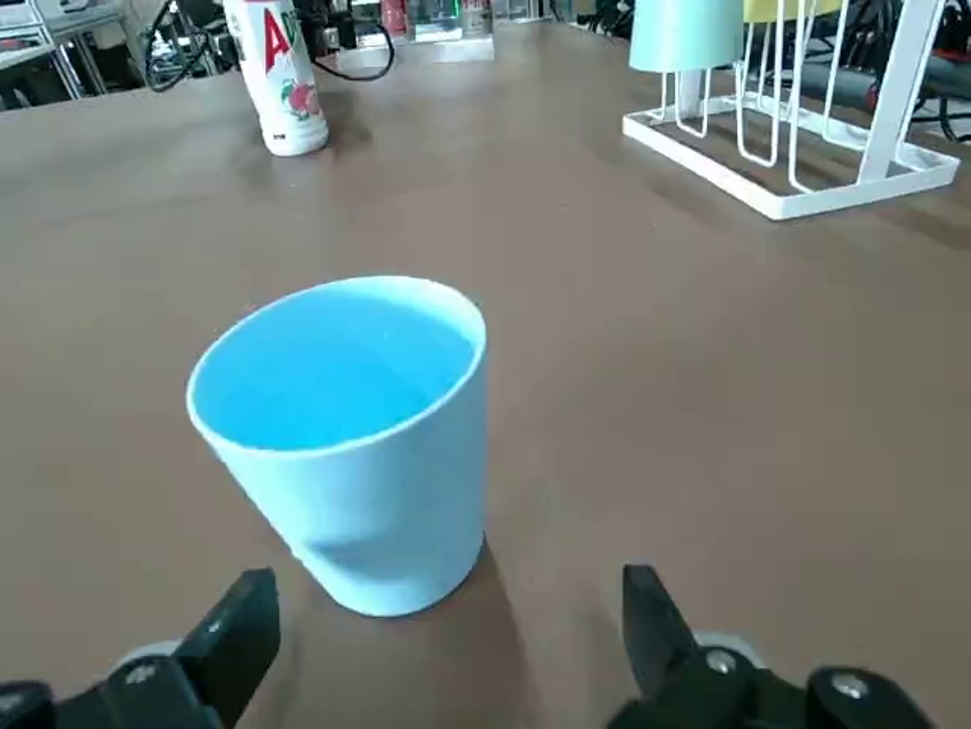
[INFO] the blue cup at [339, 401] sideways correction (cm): left 4.0
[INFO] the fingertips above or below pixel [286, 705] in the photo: above
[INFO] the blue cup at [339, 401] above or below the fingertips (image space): above
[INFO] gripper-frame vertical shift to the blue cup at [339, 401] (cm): up 3.9
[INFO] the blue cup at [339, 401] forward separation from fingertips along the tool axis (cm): 3.9
